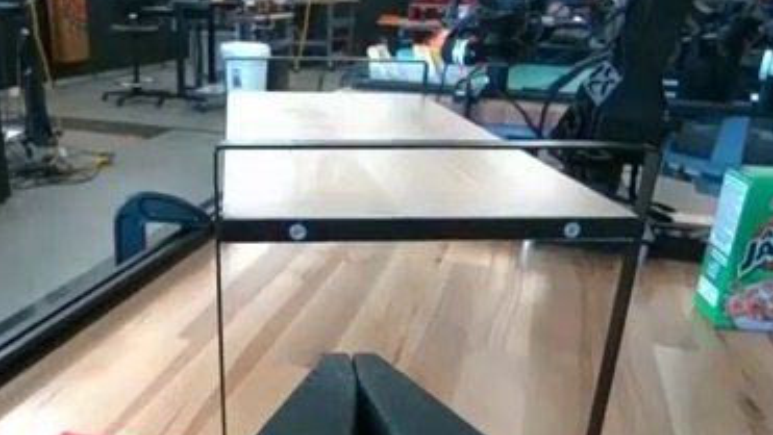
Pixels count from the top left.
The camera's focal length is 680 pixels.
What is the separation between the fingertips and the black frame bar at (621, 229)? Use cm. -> I estimate 25.4 centimeters.
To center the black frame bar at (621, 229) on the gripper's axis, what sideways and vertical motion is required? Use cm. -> Move 14.2 centimeters right and 3.5 centimeters down.
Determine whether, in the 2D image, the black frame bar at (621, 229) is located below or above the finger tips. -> The black frame bar at (621, 229) appears above the finger tips in the 2D image.
